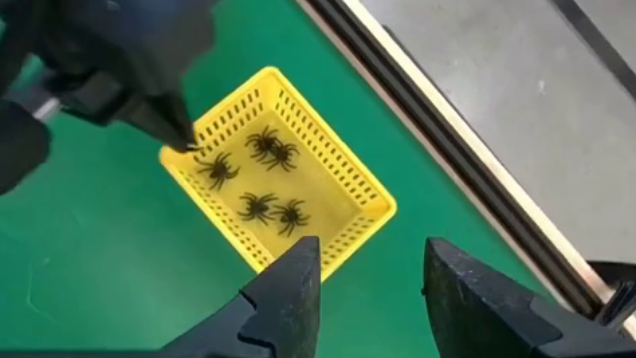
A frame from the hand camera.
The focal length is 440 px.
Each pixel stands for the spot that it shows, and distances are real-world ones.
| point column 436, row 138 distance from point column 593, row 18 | 143.3 cm. |
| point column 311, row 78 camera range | 41.2 cm. |
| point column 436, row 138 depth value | 40.6 cm. |
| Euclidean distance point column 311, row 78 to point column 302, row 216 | 13.0 cm. |
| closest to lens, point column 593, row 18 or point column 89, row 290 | Point column 89, row 290. |
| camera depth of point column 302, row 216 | 38.2 cm. |
